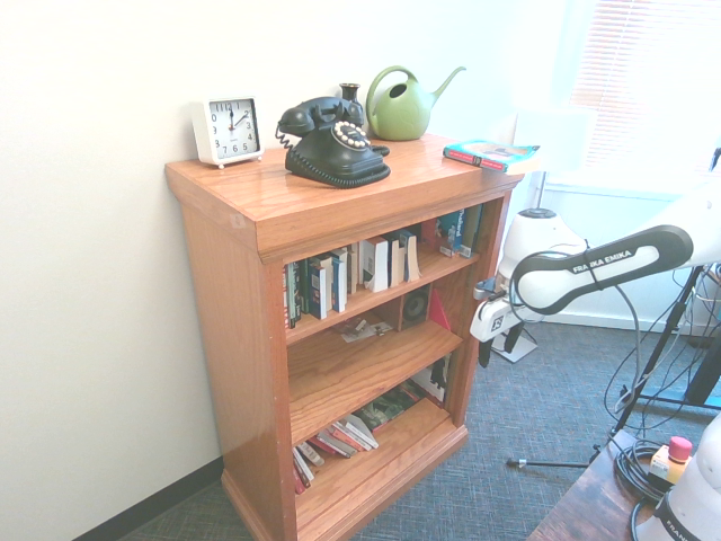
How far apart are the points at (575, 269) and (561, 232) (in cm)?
12.5
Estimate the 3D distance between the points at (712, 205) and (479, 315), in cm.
39.7
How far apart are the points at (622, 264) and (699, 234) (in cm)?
9.5
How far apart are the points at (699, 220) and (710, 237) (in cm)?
2.6
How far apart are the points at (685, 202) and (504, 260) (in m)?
0.310
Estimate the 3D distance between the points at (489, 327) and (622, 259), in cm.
29.1
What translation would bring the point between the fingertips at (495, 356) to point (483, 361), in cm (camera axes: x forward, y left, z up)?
-3.7, 3.5, -0.3
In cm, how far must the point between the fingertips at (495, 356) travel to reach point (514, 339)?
5.6
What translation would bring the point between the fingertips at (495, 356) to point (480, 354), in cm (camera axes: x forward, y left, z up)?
-3.7, 4.3, 1.2
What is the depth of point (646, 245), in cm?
61.0
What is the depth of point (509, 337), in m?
0.993
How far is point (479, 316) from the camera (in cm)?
85.7
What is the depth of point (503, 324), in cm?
89.5
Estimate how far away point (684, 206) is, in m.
0.603
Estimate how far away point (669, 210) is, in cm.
61.9
